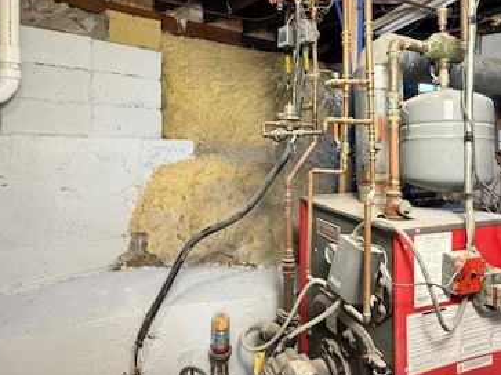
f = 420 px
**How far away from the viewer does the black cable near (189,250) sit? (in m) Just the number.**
1.30

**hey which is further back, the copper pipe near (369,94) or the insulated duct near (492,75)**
insulated duct

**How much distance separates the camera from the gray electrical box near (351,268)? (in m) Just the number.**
0.95

